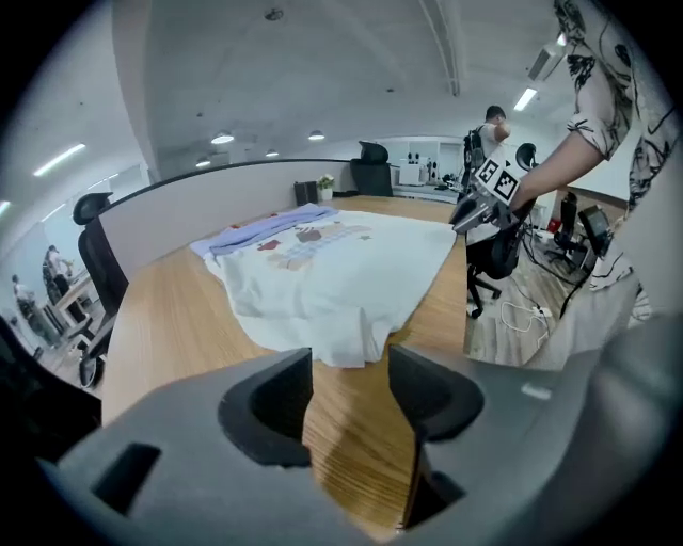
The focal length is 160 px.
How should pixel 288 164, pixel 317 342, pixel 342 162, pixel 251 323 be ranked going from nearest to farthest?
1. pixel 317 342
2. pixel 251 323
3. pixel 288 164
4. pixel 342 162

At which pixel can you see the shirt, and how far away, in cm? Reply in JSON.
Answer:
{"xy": [342, 267], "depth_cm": 24.6}

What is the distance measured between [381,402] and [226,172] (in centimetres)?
81.4

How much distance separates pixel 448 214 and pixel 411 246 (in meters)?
0.389

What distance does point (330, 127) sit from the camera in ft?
15.403

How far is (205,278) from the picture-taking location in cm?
24.7

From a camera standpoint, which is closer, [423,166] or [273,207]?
[273,207]

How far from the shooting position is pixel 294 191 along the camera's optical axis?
803 millimetres

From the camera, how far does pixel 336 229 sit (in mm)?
397

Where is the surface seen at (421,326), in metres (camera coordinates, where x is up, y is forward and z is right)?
(-0.058, 0.149, 0.075)

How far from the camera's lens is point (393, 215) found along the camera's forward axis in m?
0.512

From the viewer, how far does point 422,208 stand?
624 mm

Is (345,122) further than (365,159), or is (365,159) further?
(345,122)

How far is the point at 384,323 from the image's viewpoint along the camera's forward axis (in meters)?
0.147

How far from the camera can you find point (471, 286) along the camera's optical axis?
41.90 inches

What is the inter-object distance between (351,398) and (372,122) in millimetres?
6602

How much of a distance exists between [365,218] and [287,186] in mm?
537

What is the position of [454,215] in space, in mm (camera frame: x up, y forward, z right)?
(140, 366, 281)
